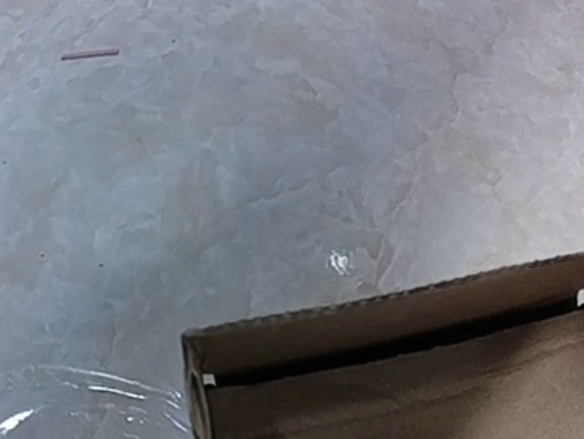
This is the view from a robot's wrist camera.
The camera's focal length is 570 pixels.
Check if the surface at (x=68, y=231) is closer to camera than the surface at (x=233, y=25).
Answer: Yes
If you measured from the camera, how much farther would the surface at (x=202, y=57) be than the surface at (x=4, y=360)? Report lengths in mm.
Answer: Roughly 101 mm
please estimate depth for the surface at (x=33, y=58)
Report lengths in mm.
Answer: Roughly 314 mm
Find the distance between the surface at (x=68, y=231) and the surface at (x=447, y=171). Report lengths in mm.
Answer: Roughly 192 mm
How far would I have to move to get from the surface at (x=33, y=58) to the surface at (x=202, y=57) in a straight line? Report lengths in mm.
Answer: Roughly 105 mm
Please verify whether the lens is less than 100 mm from the surface at (x=186, y=152).
Answer: No
